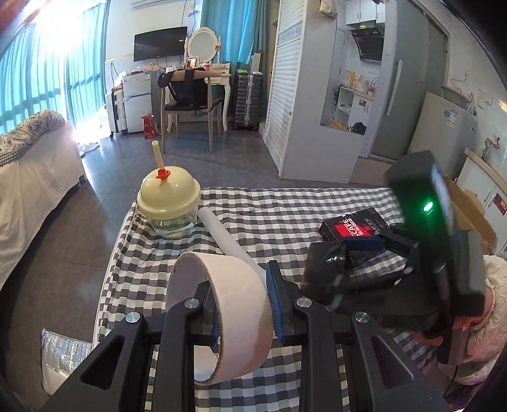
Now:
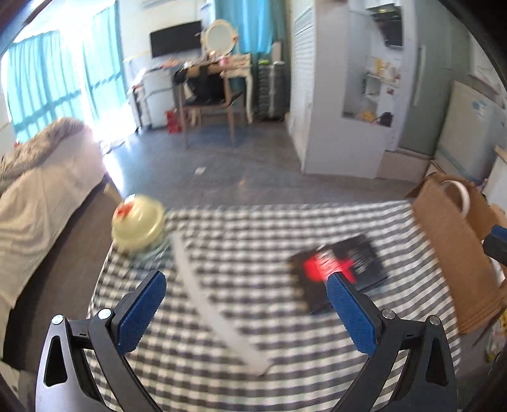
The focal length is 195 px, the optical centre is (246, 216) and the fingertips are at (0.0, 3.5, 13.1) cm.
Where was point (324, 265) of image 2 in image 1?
[350, 228]
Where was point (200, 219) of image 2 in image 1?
[227, 197]
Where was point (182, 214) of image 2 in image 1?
[207, 192]
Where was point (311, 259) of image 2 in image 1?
[340, 222]
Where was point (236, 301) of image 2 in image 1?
[285, 264]
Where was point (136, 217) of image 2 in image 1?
[175, 183]
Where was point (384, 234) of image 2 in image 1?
[383, 211]
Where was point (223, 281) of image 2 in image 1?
[268, 249]
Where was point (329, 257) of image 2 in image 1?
[351, 223]
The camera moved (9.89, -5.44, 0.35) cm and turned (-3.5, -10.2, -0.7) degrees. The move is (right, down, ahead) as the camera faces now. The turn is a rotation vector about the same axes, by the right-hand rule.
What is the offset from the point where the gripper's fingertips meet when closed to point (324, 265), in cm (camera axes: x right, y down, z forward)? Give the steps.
Same point in image 1: (350, 228)
Lens distortion: too large to triangulate
Depth by eye ≈ 21.9 cm
Right of the camera ≈ 9.5 cm
Down from the camera ≈ 5.9 cm
From the fingertips = (right, down, depth) − fingertips = (9.5, 5.9, 21.9) − (0.0, 3.5, 13.1) = (9.5, 2.4, 8.8) cm
Between the fingers? no
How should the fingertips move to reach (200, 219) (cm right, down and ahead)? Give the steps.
Same point in image 1: (227, 197)
Lens distortion: small
With the camera's turn undone = (227, 197) rotated by (3.5, 10.2, 0.7) degrees = (262, 185)
Disparity in x = 262 − 200 = 62 px
Pixels from centre = 262 − 246 = 16 px
Depth = (focal length × move right − pixels from centre × move ahead) ÷ disparity = (195 × 9.89 − 16 × 0.35) ÷ 62 = (1928.55 − 5.6) ÷ 62 = 1922.95 ÷ 62 = 31.0 cm
Right of the camera = (x − centre x) × depth ÷ focal length = (200 − 246) × 31.0 ÷ 195 = -7.3 cm
Down from the camera = (y − centre y) × depth ÷ focal length = (219 − 216) × 31.0 ÷ 195 = 0.5 cm
From the fingertips = (right, down, depth) − fingertips = (-7.3, 0.5, 31.0) − (0.0, 3.5, 13.1) = (-7.3, -3.0, 17.9) cm
Between the fingers? no
